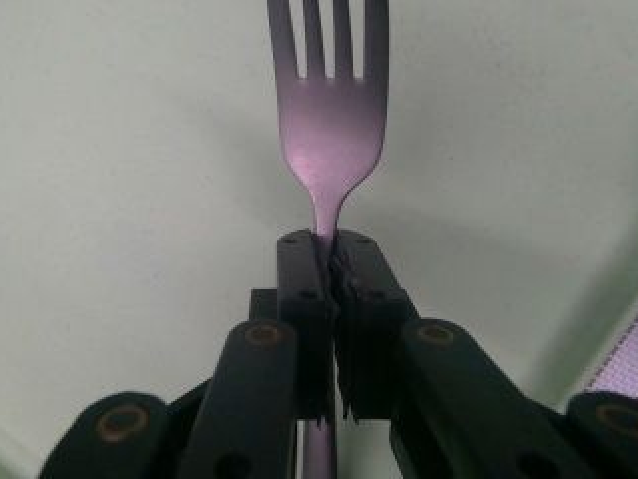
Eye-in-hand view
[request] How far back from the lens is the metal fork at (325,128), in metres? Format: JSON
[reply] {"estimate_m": 0.097}
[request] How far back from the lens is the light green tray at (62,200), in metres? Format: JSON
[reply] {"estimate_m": 0.156}
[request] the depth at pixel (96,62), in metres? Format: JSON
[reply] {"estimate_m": 0.152}
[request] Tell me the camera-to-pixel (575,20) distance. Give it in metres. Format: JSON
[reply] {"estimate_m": 0.127}
